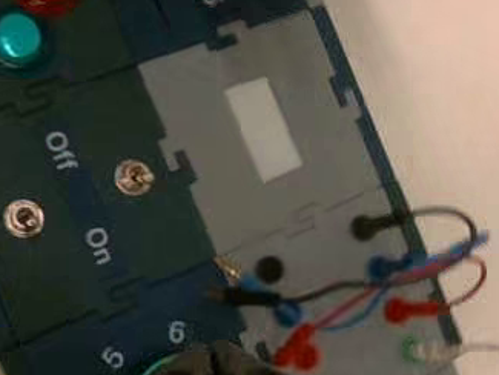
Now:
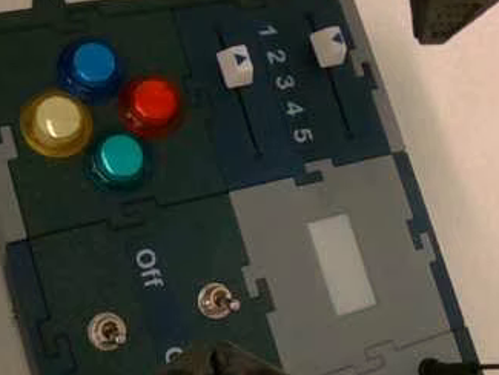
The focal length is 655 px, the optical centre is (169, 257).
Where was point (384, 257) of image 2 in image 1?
[307, 117]
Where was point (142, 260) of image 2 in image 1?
[52, 143]
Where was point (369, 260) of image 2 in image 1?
[291, 122]
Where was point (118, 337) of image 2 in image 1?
[35, 223]
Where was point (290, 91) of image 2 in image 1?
out of view
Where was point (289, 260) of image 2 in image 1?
[207, 129]
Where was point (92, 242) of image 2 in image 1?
out of view
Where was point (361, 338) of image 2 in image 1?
[288, 202]
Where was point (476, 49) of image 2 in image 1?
out of view
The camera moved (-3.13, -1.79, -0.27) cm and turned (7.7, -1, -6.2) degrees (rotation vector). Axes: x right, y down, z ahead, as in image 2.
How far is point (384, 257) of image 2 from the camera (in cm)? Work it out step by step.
Match in image 1: (307, 117)
Lens distortion: small
Corrected for the turn = (307, 117) rotated by (-7.7, 1, 6.2) degrees = (326, 222)
Disparity in x = 326 - 384 = -58 px
Pixels from centre = 326 - 169 = 157 px
Depth = (focal length * move right - pixels from centre * move ahead) / disparity = (655 * (-3.13) - 157 * (-0.27)) / (-58) = (-2050.15 - (-42.39)) / (-58) = -2007.76 / (-58) = 34.6 cm
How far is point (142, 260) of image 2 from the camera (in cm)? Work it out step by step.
Match in image 1: (52, 143)
Lens distortion: small
Corrected for the turn = (52, 143) rotated by (-7.7, 1, 6.2) degrees = (73, 221)
Disparity in x = 73 - 142 = -69 px
Pixels from centre = 73 - 169 = -96 px
Depth = (focal length * move right - pixels from centre * move ahead) / disparity = (655 * (-3.13) - (-96) * (-0.27)) / (-69) = (-2050.15 - 25.92) / (-69) = -2076.07 / (-69) = 30.1 cm
